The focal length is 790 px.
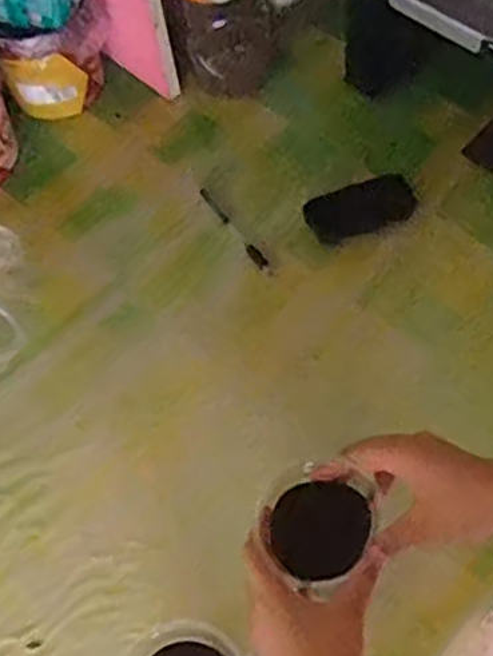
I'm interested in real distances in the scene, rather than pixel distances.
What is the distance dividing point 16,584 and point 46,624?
42mm

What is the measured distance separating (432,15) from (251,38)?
214 millimetres

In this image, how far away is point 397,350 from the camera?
29.08 inches

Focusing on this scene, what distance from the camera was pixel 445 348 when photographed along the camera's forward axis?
735mm

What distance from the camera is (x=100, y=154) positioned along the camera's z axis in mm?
903

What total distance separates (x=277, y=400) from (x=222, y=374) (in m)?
0.058

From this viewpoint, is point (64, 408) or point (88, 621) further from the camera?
point (64, 408)

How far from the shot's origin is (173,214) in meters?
0.840

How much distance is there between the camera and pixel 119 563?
26.76 inches

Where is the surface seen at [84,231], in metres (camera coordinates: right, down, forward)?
(-0.173, -0.104, 0.860)

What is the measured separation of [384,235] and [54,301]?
342 millimetres

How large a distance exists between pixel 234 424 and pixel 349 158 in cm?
31.0

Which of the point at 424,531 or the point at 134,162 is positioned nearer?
the point at 424,531

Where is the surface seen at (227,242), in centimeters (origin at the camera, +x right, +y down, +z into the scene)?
(-1.9, -8.8, 80.8)

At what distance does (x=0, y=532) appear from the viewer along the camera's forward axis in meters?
0.695

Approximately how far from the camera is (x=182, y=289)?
800 mm

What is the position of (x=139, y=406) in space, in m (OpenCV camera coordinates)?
(-0.099, 0.073, 0.753)

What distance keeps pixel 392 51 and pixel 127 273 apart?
356mm

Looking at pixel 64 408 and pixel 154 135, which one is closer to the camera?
pixel 64 408

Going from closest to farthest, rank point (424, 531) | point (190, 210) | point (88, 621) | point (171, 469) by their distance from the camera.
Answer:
point (424, 531)
point (88, 621)
point (171, 469)
point (190, 210)

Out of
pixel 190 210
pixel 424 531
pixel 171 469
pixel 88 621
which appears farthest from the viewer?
pixel 190 210

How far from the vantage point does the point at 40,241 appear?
2.835 ft

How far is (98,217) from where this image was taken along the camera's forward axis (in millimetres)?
865
